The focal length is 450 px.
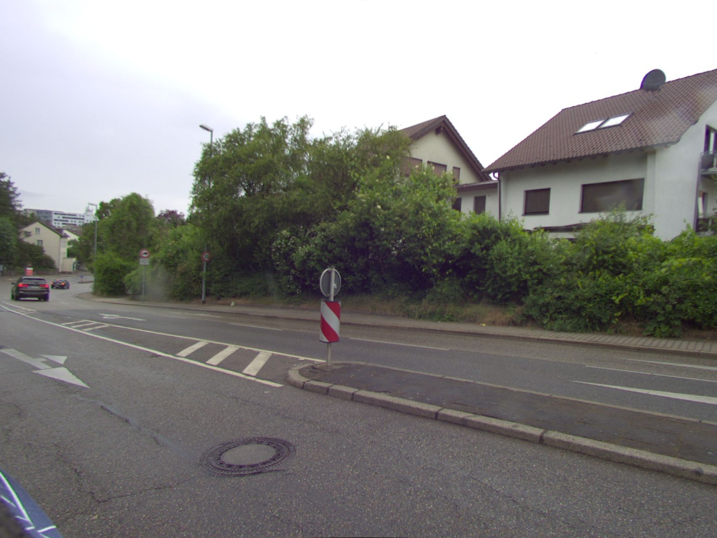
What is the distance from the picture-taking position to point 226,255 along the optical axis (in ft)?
85.3

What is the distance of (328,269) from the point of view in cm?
1955

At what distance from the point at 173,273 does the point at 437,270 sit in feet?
66.5

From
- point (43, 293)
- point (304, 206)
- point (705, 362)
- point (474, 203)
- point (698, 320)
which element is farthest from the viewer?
point (43, 293)

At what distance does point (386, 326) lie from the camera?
15072 millimetres

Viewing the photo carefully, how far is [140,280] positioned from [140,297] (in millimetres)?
1594

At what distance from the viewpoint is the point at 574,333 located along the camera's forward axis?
12416 millimetres

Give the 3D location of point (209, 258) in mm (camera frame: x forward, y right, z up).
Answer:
(26908, -8969, 624)

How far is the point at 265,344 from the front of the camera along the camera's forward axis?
34.3ft

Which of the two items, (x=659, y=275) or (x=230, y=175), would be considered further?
(x=230, y=175)

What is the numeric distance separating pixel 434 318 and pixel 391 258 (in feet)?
9.65

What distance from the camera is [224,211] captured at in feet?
73.2

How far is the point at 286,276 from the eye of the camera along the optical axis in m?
21.8

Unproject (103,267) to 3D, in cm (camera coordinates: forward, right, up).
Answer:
(4343, -2457, 12)

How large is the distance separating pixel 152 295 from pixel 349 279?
66.5 ft

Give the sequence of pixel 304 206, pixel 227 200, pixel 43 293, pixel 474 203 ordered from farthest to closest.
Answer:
1. pixel 43 293
2. pixel 474 203
3. pixel 227 200
4. pixel 304 206

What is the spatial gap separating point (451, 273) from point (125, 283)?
125 feet

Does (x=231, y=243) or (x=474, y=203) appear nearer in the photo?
(x=231, y=243)

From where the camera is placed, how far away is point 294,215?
22.4 meters

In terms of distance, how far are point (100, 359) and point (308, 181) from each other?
15.9 metres

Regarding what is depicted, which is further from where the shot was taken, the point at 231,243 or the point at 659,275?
the point at 231,243

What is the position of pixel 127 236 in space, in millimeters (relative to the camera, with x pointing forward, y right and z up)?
(47184, -24214, 3251)

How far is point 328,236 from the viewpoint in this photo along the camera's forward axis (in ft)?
63.5
